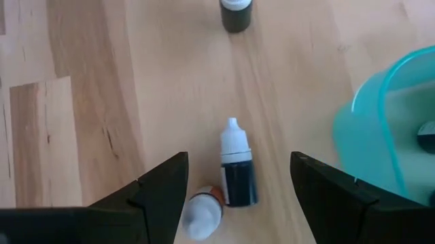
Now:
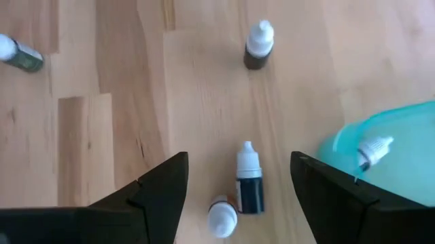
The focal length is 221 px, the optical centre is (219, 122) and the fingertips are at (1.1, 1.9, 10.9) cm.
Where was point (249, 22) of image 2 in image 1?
out of view
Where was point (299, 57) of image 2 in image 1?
[291, 10]
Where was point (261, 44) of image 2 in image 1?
out of view
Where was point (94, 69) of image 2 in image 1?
[48, 49]
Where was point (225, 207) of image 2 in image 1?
[205, 200]
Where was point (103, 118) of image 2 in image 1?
[62, 105]
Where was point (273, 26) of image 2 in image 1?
out of view
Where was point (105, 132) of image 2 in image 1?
[66, 122]
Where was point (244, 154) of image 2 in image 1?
[228, 134]
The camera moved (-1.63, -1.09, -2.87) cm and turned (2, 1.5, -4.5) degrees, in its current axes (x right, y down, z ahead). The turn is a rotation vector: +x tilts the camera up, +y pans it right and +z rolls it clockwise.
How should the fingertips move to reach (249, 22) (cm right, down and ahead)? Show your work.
In image 1: out of view, so can't triangulate
Depth ≈ 17.8 cm
Right of the camera = (x - centre x) * depth / focal length = (249 - 219) * 17.8 / 221 = 2.4 cm
Down from the camera = (y - centre y) * depth / focal length = (22 - 122) * 17.8 / 221 = -8.1 cm
Offset = (right, down, depth) - fingertips = (2.4, -8.1, 17.8) - (1.1, 1.9, 10.9) = (1.3, -10.0, 6.9) cm
Between the fingers? no
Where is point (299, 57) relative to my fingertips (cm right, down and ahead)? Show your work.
In image 1: (291, 10)
Lens distortion: small
Corrected for the turn = (291, 10) rotated by (-2, -1.5, 4.5) degrees = (292, 26)
Disparity in y = 26 - 57 = -31 px
Pixels from centre = 26 - 122 = -96 px
Depth = (focal length * move down - pixels from centre * move ahead) / disparity = (221 * (-1.09) - (-96) * (-2.87)) / (-31) = (-240.89 - 275.52) / (-31) = -516.41 / (-31) = 16.7 cm
Right of the camera = (x - centre x) * depth / focal length = (299 - 219) * 16.7 / 221 = 6.0 cm
Down from the camera = (y - centre y) * depth / focal length = (57 - 122) * 16.7 / 221 = -4.9 cm
Offset = (right, down, depth) - fingertips = (6.0, -4.9, 16.7) - (1.1, 1.9, 10.9) = (4.9, -6.8, 5.8) cm
Between the fingers? no
